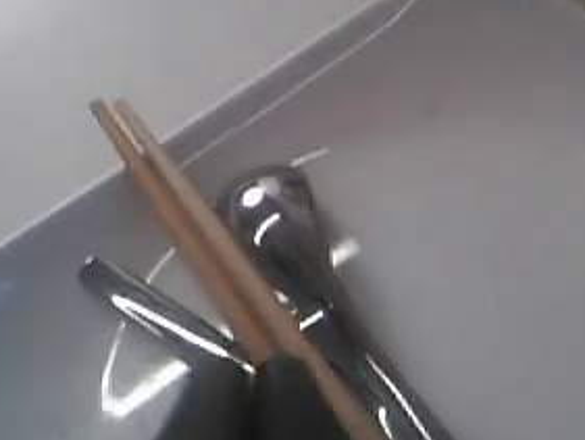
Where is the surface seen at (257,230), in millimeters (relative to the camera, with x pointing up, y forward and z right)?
(-3, 298, -10)

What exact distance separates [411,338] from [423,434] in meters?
0.03

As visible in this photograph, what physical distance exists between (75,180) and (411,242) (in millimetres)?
117

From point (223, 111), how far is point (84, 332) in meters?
0.08

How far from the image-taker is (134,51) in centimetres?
36.9

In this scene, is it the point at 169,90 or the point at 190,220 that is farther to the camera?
the point at 169,90

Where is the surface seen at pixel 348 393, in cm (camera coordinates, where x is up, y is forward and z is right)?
(-4.5, 27.0, 1.4)

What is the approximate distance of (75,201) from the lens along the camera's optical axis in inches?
12.61

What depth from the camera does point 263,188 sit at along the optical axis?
304 millimetres

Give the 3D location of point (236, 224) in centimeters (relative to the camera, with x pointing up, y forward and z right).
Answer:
(-0.1, 30.1, -1.7)

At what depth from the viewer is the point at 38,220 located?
321mm

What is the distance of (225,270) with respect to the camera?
29.3 centimetres

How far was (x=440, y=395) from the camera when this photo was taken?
0.27 meters

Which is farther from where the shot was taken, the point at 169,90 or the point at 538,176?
the point at 169,90

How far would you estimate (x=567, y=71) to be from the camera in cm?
31.2

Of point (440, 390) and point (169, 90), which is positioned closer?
point (440, 390)

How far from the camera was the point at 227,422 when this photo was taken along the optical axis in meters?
0.10

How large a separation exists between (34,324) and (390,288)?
0.11 meters

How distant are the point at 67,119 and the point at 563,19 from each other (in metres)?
0.17

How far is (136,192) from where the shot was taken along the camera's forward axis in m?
0.32

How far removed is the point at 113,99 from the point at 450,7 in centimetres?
11.9
